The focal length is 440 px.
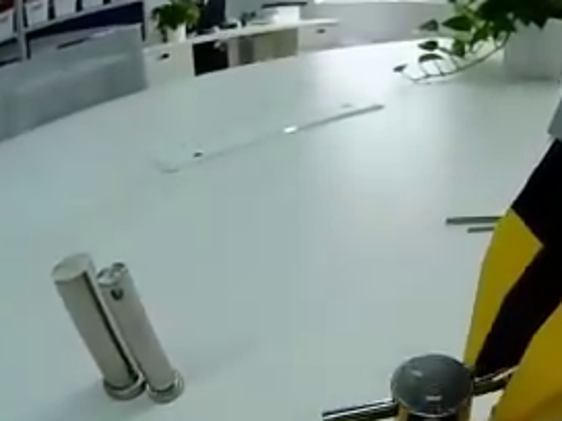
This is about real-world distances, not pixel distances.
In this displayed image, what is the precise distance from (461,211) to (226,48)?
4.000 meters

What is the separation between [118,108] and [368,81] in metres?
0.493

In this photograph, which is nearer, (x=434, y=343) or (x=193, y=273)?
(x=434, y=343)

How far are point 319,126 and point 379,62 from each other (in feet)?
1.633

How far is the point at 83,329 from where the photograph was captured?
167mm

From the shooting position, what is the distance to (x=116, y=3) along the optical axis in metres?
4.397

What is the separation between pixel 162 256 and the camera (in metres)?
0.287

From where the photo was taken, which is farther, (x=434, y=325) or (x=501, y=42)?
(x=501, y=42)

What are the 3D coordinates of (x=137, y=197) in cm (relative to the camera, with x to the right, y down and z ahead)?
(-13.4, -1.4, 38.8)

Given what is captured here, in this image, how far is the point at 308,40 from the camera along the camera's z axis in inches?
124.46

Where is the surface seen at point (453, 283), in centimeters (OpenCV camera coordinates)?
(9.1, 3.9, 21.6)

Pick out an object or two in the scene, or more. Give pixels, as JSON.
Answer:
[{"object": "thin cotter pin", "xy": [362, 405]}]

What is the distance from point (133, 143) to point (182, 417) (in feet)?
1.490

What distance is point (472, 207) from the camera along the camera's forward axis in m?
0.287

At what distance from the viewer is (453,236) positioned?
0.256m

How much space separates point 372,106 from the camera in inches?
21.88

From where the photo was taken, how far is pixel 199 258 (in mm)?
277

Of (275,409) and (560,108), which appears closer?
(560,108)
